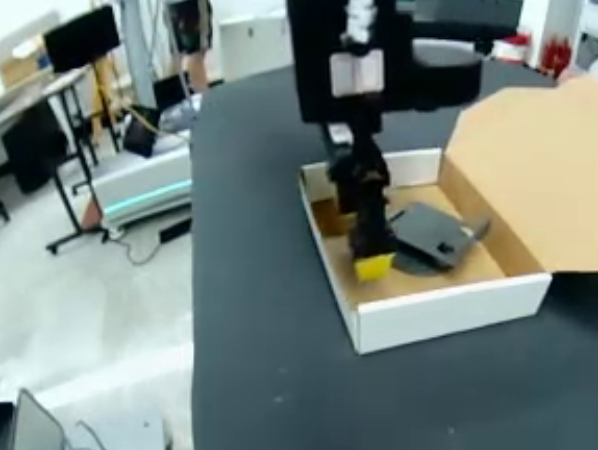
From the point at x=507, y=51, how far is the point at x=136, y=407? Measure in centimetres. Around 372.3 cm
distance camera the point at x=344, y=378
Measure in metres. Around 0.265 m
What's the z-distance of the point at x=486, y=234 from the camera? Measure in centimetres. Around 34.8 cm
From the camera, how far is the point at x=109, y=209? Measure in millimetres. Around 1783 mm
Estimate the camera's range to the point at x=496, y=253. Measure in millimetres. Around 333 mm
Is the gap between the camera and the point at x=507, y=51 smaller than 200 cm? No
